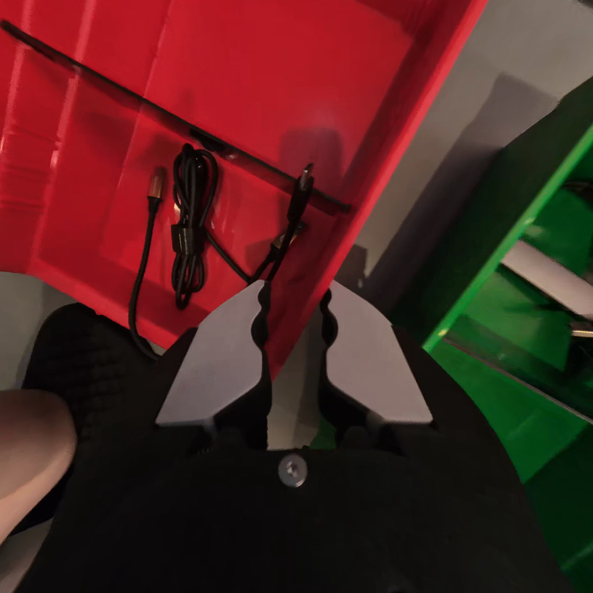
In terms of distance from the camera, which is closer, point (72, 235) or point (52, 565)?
point (52, 565)

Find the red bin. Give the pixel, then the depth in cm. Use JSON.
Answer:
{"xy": [384, 160], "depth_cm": 10.2}

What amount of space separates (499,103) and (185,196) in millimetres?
236

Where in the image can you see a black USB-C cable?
[189, 224]

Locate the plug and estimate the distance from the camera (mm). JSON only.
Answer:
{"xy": [306, 179], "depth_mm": 127}

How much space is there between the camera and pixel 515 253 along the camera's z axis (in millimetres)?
178

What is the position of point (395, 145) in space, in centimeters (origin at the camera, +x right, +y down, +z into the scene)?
(3.9, -6.0, 9.9)

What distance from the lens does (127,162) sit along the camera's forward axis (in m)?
0.216

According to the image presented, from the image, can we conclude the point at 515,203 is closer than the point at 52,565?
No

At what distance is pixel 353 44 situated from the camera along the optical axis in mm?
176

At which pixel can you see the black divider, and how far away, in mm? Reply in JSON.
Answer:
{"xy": [128, 93], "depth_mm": 141}

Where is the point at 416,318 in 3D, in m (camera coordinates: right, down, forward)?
(0.069, 0.013, 0.143)

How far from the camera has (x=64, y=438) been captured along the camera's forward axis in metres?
0.259

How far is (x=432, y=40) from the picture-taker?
135 millimetres

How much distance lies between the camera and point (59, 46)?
5.81 inches

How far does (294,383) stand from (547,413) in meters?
0.216

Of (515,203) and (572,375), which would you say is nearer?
(515,203)

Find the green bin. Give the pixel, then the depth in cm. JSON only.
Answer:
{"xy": [510, 240], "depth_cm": 10.0}

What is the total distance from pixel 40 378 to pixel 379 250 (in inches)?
14.24

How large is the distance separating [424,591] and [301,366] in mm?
200

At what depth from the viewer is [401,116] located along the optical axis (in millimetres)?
116

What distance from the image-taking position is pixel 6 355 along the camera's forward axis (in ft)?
0.930

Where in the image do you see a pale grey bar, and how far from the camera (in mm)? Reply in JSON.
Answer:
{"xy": [545, 279], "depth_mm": 175}
